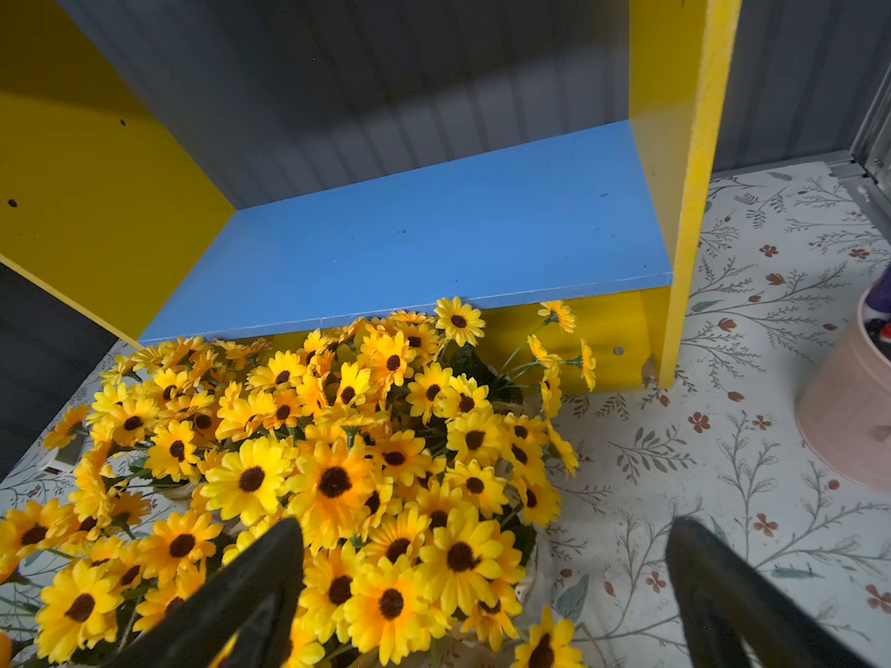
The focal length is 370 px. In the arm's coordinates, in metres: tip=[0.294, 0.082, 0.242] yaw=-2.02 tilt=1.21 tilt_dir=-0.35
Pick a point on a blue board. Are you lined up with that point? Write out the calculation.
Blue board: pixel (528, 224)
Where the gripper would land if lowered straight down: (551, 605)
Error right in the image: about 0.008 m (measured parallel to the ground, though from here the point appears left of the landing spot)
Error up in the image: about 0.247 m
Image right, in the arm's axes = (cos(yaw), sin(yaw)) = (cos(-2.02), sin(-2.02)) = (-0.434, -0.901)
Image up, in the arm's axes = (-sin(yaw), cos(yaw)) = (0.901, -0.434)
Move = error right * image right + error up * image up = 0.008 * (-0.434, -0.901) + 0.247 * (0.901, -0.434) = (0.219, -0.114) m
New position = tip + move = (0.294, 0.082) + (0.219, -0.114) = (0.513, -0.032) m
Distance to move = sqrt(0.219^2 + (-0.114)^2) = 0.247 m
Lined up (within 0.02 m)? 0.247 >= 0.02, so no
